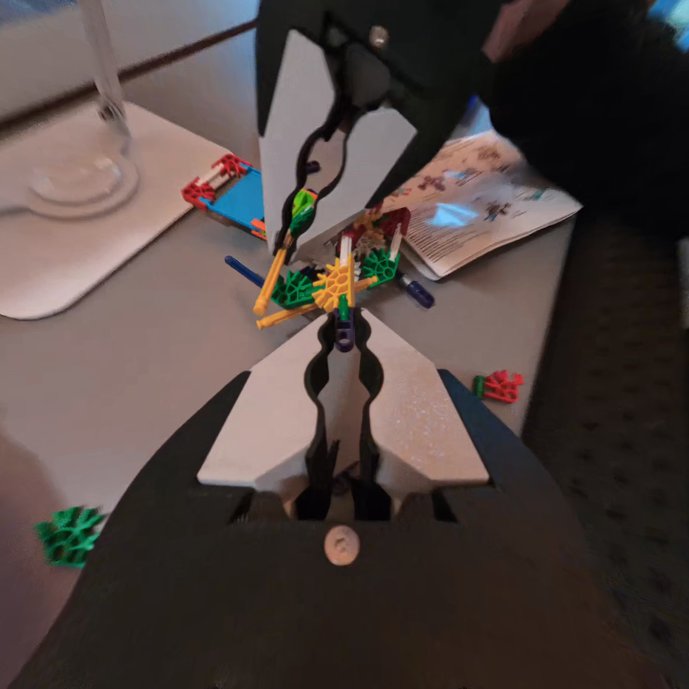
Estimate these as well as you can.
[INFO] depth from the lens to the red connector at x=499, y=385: 20.5 cm.
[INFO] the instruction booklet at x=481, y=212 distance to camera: 26.8 cm.
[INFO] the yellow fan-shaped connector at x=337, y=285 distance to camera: 15.4 cm.
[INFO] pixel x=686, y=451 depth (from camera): 18.3 cm.
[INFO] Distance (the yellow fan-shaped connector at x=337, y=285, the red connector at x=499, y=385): 13.8 cm.
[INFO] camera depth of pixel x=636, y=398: 19.7 cm.
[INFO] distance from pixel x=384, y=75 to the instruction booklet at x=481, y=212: 17.6 cm.
